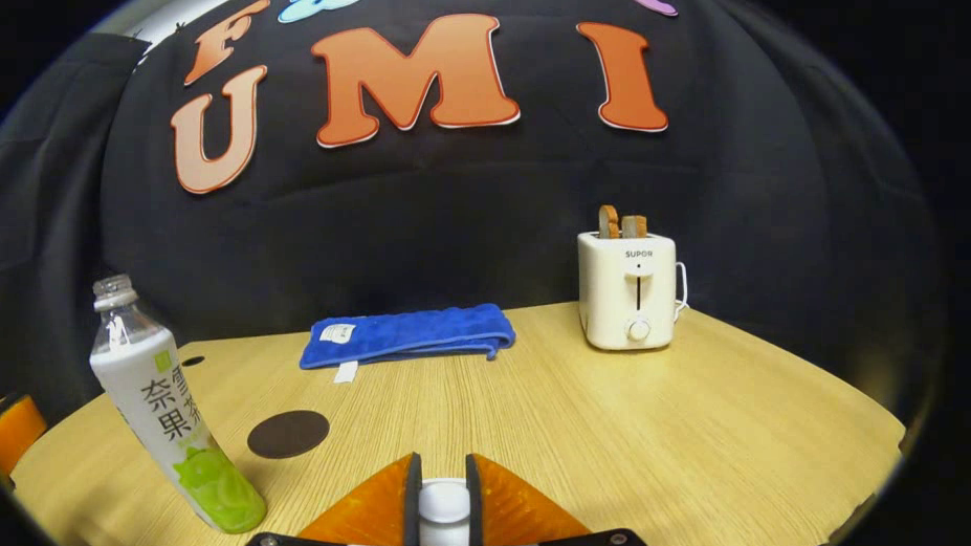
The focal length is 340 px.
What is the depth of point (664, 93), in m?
0.432
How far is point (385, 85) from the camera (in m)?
0.490
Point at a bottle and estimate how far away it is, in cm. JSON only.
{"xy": [168, 411], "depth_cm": 11.7}
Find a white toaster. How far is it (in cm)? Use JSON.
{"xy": [629, 288], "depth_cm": 38.7}
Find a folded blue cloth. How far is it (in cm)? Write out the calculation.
Location: (406, 333)
Edge pixels: (304, 347), (513, 329)
Span in pixels = sqrt((513 - 304)^2 + (347 - 329)^2) = 210 px
Real span ≈ 35.6 cm
Depth = focal length * real span / span in pixels = 340 * 35.6 / 210 = 57.6 cm
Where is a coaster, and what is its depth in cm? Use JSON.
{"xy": [287, 434], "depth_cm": 31.6}
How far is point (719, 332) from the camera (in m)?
0.400
